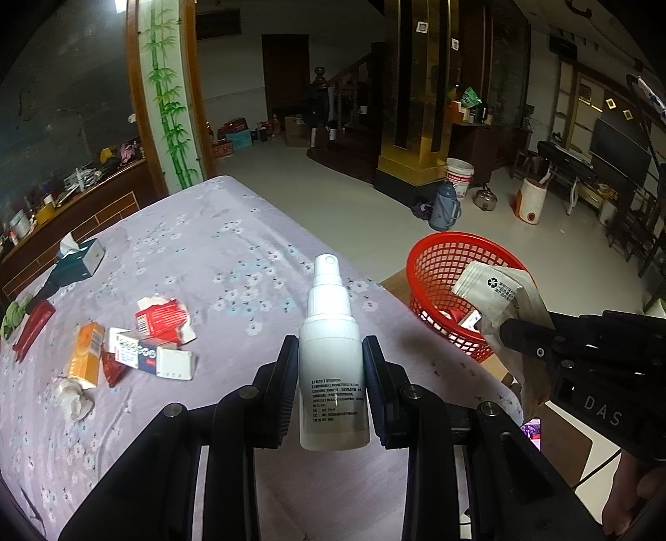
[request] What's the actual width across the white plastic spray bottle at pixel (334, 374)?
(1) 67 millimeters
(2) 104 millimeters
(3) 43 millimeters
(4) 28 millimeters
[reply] 4
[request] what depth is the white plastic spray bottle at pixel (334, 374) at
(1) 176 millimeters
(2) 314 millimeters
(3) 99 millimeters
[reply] 3
